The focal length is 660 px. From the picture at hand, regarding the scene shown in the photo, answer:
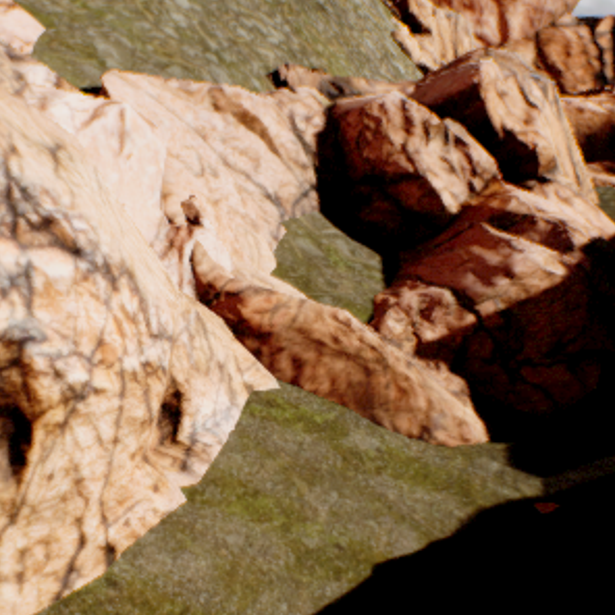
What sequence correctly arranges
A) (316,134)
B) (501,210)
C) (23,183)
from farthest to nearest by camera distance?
(316,134) > (501,210) > (23,183)

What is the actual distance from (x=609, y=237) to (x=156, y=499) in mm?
21927

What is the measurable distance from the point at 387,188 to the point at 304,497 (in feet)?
48.2

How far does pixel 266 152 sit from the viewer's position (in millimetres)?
24156

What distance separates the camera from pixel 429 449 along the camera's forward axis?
1532cm

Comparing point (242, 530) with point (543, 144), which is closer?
point (242, 530)

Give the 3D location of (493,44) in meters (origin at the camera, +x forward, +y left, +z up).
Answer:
(70.46, -17.74, 25.11)

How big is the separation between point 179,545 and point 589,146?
132 ft

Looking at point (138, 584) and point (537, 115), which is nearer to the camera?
point (138, 584)

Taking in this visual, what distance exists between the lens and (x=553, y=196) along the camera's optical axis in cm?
2764

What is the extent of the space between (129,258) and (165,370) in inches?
75.5

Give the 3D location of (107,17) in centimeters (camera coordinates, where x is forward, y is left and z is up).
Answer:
(2637, 781, 1092)

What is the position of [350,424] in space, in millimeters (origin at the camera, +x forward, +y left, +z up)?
(15292, -933, -2784)

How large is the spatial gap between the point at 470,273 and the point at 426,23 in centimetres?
4110

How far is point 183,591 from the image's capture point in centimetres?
1016

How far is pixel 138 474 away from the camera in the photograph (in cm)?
1088

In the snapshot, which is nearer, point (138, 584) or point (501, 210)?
point (138, 584)

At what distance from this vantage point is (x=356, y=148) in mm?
25575

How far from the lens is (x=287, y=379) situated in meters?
16.0

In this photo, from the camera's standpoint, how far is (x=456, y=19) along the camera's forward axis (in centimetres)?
5786

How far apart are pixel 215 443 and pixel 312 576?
10.9 ft

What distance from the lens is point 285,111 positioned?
25904mm

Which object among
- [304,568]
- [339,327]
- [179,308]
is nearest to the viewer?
[304,568]
